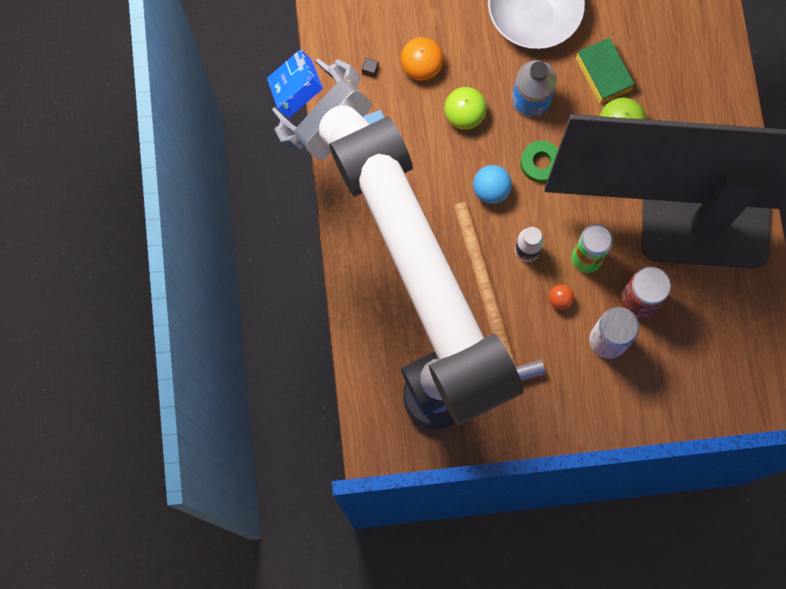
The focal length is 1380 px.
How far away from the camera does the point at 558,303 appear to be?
2.337 metres

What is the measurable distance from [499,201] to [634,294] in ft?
0.946

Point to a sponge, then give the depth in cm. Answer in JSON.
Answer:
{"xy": [605, 70], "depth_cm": 243.0}

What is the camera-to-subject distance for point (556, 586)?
2864mm

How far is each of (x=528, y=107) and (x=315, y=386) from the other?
867mm

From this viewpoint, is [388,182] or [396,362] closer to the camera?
[388,182]

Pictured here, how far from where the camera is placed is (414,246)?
1797 mm

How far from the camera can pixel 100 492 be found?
2.911m

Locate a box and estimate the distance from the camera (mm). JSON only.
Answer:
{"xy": [295, 83], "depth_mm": 2118}

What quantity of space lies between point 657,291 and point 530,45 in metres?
0.513

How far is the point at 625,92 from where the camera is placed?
2.448 meters

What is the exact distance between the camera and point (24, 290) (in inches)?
118.39

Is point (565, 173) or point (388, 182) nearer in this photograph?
point (388, 182)

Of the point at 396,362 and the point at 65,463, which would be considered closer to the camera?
the point at 396,362

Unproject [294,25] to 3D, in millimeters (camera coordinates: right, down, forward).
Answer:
(-225, -612, 3139)

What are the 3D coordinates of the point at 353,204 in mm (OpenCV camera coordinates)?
(-69, -158, 2413)

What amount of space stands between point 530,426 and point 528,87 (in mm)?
575

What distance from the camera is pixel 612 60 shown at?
7.986 ft

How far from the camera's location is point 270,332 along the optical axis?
298.4 cm
